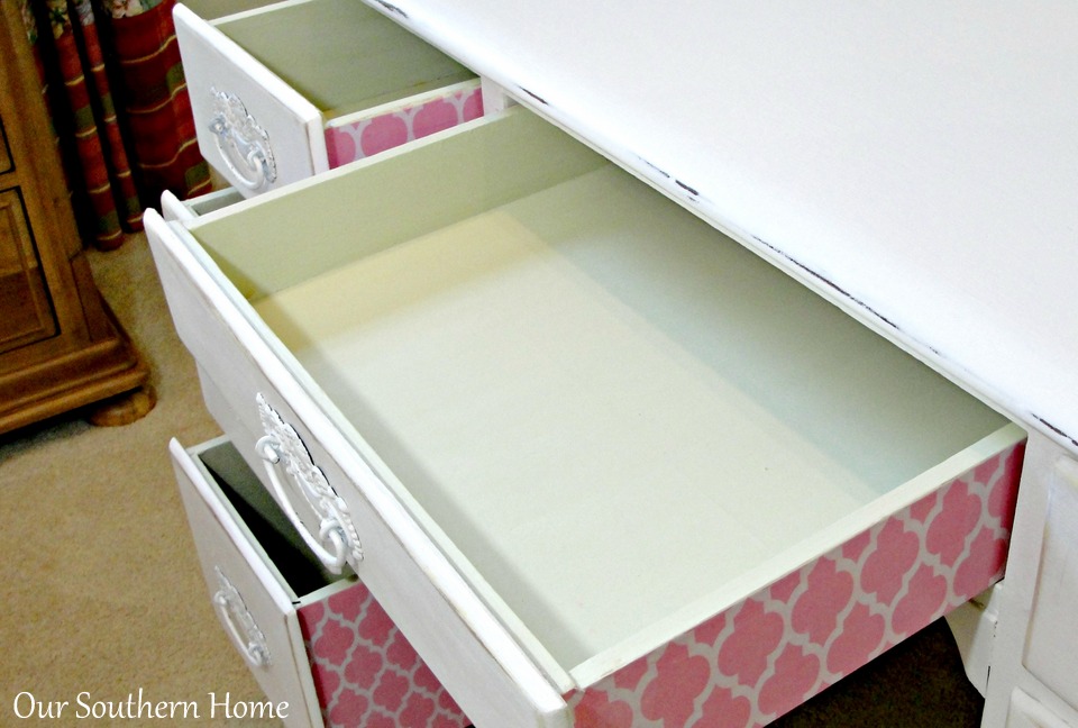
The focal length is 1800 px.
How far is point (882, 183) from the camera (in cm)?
101.3
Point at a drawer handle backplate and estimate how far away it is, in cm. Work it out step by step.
Position in the image: (309, 490)
Opposite edges: (257, 398), (347, 562)
Span in the image = sqrt((347 - 257)^2 + (562 - 398)^2) = 187 px
True span: about 11.5 cm
Distance = focal length * true span / span in the image = 1800 * 11.5 / 187 = 110.7 cm
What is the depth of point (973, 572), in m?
1.022
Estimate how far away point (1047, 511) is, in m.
0.965
